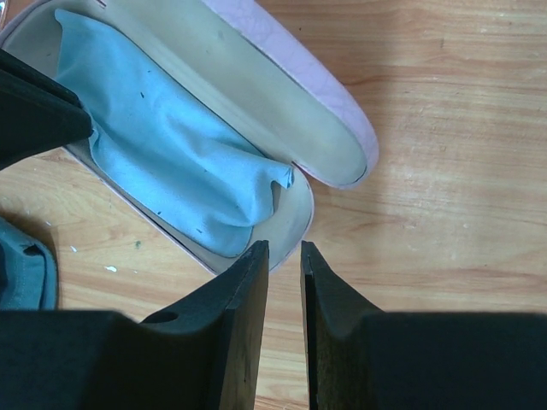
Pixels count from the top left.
[request] How far should the jaws open to grab the light-blue cloth seen at (169, 151)?
[reply] Approx. 0.053 metres
[request] Need to know how long the light-blue cloth seen at (169, 151) is before moving on.
[reply] Approx. 0.120 metres
[request] What's the 3D distance the light-blue cloth seen at (169, 151) to the case seen at (279, 98)?
[reply] Approx. 0.057 metres
